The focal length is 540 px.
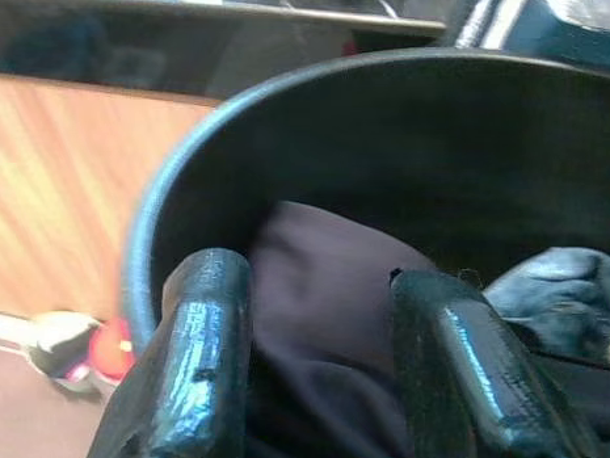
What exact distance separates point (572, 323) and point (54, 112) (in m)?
0.595

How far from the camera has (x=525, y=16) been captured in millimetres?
331

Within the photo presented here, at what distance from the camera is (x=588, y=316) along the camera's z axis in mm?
348

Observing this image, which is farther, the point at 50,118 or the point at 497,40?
the point at 50,118

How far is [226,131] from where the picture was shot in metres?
0.252

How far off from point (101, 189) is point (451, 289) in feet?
2.362

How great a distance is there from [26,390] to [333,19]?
3.028 ft

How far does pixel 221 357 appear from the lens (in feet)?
0.214

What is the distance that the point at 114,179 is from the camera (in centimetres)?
70.3

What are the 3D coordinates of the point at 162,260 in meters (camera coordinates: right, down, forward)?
(-0.054, 0.012, 0.196)

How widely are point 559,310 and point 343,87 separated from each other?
0.201m

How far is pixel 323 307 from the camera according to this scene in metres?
0.221

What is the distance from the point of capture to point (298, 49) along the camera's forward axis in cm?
45.6

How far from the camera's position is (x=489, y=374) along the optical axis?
0.214ft

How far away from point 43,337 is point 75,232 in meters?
0.303

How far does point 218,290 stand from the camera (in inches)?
3.02

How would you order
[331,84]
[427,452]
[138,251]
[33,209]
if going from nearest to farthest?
[427,452], [138,251], [331,84], [33,209]

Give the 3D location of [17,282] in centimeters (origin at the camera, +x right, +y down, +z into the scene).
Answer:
(-56.3, 10.6, 100.4)

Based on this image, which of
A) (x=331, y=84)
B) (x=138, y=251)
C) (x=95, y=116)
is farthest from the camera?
(x=95, y=116)

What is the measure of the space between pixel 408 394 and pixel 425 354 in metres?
0.011

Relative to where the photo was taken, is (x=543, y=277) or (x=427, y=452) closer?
(x=427, y=452)

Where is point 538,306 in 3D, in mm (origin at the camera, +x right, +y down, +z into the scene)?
(153, 51, 359)
